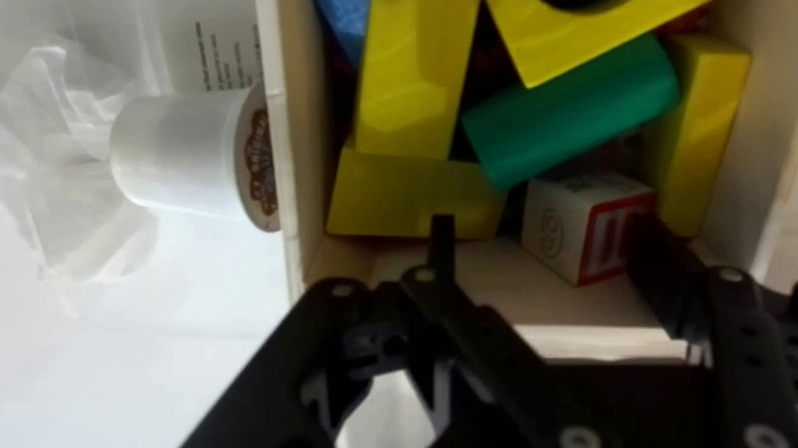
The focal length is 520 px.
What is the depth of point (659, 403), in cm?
8.6
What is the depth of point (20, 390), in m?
0.257
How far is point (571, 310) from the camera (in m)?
0.152
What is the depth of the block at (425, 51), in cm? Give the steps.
Physical span: about 2.8 cm
Edges: (366, 43), (468, 58)
Span in pixels = sqrt((468 - 366)^2 + (58 - 43)^2) = 103 px
Distance = focal length * physical span / span in pixels = 520 * 2.8 / 103 = 14.1 cm
